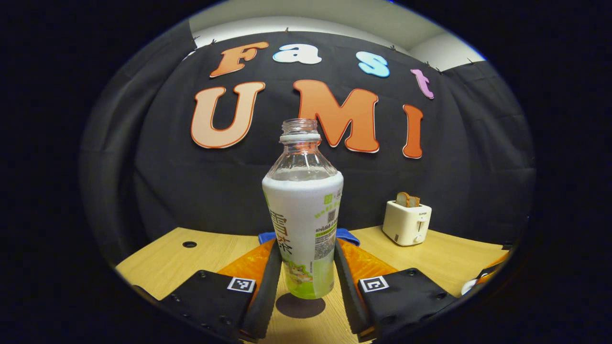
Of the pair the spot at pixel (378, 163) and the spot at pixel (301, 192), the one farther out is the spot at pixel (378, 163).
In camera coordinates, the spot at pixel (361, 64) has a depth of 52.0 cm.
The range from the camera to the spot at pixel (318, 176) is 8.1 cm.
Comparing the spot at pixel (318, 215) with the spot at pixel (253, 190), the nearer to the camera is the spot at pixel (318, 215).
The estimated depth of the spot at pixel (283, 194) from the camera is 7.8 cm.
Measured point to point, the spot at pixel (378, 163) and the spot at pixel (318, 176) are 54.7 cm apart.
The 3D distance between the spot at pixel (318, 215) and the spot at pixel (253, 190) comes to 43.7 cm.
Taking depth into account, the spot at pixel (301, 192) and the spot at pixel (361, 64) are 80.8 cm apart.
